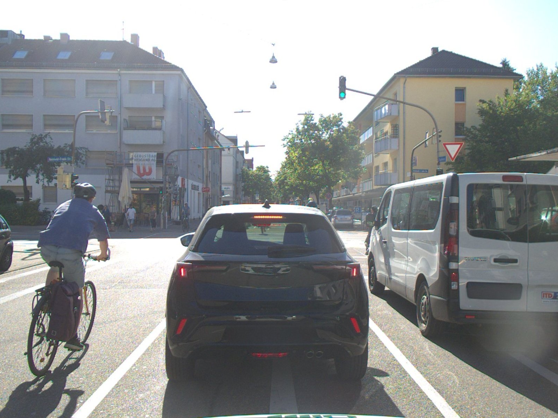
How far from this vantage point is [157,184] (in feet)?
153

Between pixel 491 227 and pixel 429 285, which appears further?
pixel 429 285

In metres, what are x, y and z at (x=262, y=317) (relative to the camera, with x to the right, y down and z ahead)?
(-0.13, 0.82, 4.46)

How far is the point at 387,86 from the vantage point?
165ft

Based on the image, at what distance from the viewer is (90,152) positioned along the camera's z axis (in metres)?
46.9

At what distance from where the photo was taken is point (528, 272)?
6.22 metres

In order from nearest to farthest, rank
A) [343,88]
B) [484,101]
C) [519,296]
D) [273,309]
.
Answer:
1. [273,309]
2. [519,296]
3. [343,88]
4. [484,101]

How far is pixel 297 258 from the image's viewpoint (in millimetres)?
4605

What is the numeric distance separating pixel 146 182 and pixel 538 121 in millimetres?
29845

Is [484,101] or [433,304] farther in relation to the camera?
[484,101]

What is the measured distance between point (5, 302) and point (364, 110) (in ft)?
186

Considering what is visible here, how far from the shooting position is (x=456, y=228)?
6250 millimetres

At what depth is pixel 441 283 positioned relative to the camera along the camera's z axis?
6352 mm

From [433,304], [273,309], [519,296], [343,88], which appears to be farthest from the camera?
[343,88]

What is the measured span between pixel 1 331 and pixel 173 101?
41279mm

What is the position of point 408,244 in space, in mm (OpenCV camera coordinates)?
(1835, 472, 7964)

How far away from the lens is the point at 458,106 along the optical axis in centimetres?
4718

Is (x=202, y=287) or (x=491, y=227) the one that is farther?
(x=491, y=227)

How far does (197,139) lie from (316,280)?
55432 mm

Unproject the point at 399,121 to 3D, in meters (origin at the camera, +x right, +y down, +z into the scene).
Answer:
(10.14, -7.00, 47.29)

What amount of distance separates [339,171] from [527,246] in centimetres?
5385

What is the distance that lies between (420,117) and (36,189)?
106 ft

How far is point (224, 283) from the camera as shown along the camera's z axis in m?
4.45
